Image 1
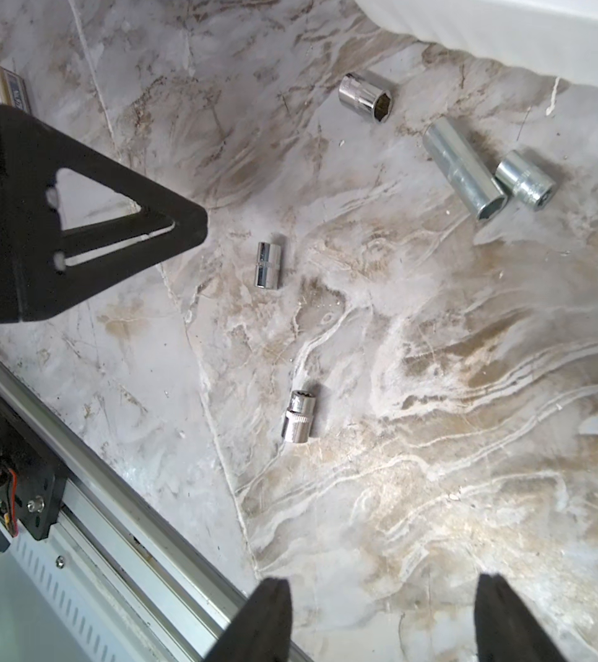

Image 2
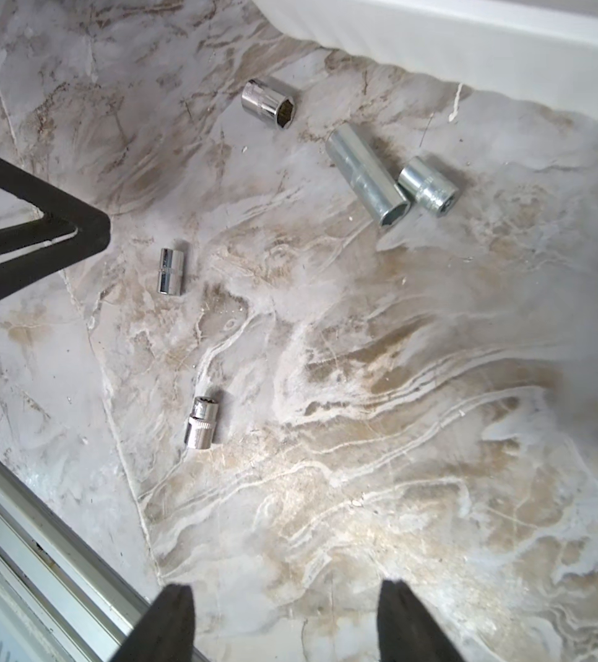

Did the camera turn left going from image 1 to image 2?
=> no
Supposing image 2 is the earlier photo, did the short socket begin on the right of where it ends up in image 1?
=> no
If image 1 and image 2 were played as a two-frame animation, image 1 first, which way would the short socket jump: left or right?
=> left
